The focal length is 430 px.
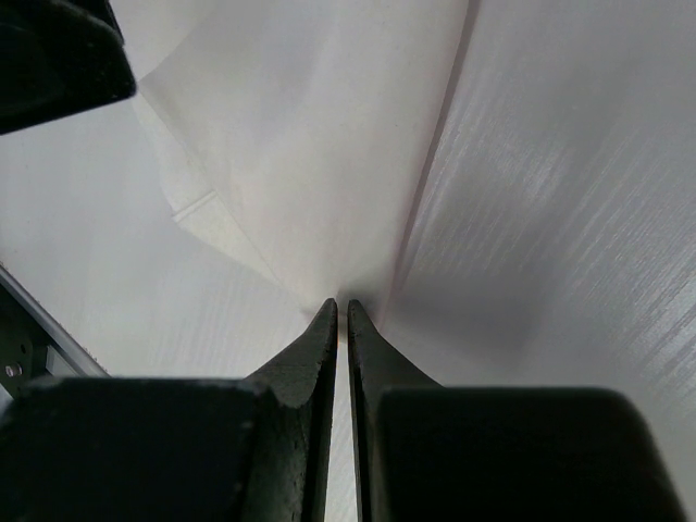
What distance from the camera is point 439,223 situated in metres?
0.131

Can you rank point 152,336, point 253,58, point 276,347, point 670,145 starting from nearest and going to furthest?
point 670,145 < point 253,58 < point 276,347 < point 152,336

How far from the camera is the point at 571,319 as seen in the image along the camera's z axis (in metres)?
0.118

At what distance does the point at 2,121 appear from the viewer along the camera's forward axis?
0.074 metres

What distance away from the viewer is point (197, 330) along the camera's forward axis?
20.2cm

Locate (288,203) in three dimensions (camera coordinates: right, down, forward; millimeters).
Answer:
(-23, -21, 158)

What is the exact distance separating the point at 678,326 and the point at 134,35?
0.221 meters

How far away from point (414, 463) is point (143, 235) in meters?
0.204

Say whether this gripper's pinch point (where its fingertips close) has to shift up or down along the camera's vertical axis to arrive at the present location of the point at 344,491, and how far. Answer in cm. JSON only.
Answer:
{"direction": "down", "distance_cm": 7.8}

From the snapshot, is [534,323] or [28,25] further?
[534,323]

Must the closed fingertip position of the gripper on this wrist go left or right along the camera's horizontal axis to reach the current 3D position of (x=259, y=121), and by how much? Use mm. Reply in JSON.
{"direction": "left", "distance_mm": 30}

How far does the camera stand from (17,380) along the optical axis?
30.1 centimetres

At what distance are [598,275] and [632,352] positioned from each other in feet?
0.074

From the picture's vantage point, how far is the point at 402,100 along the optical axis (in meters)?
0.127

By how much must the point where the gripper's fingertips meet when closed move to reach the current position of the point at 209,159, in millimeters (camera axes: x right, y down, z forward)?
(-54, -59, 23)

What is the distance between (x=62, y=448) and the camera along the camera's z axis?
3.2cm

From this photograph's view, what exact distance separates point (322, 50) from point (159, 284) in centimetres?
13.7

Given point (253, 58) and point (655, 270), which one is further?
point (253, 58)

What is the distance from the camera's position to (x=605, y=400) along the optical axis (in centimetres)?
3.4

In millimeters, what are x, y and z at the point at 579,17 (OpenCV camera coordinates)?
(56, -59, 102)

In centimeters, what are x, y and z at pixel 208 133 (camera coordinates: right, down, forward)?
(-5.6, -5.1, 16.9)

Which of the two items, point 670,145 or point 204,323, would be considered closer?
point 670,145

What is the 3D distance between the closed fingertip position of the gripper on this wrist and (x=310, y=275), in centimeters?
2.1

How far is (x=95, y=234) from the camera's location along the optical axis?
0.229 metres

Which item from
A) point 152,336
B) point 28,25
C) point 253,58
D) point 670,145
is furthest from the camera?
point 152,336
